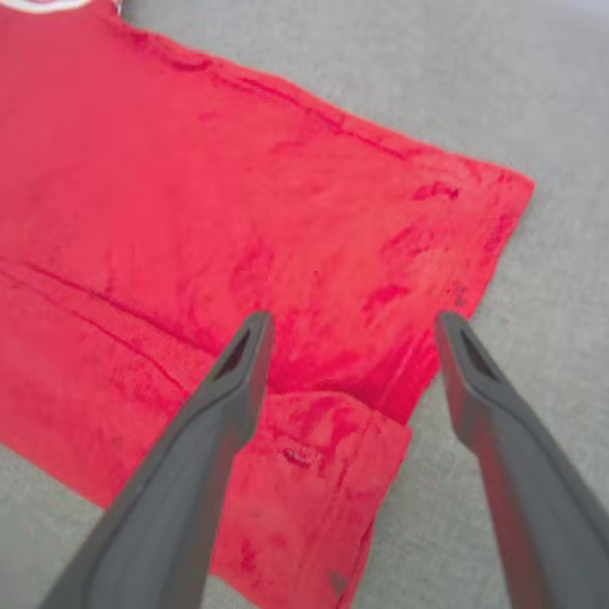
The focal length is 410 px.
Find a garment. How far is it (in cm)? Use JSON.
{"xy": [145, 194], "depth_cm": 21.7}
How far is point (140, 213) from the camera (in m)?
0.213
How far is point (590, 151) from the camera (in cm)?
23.3
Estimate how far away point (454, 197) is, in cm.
21.7
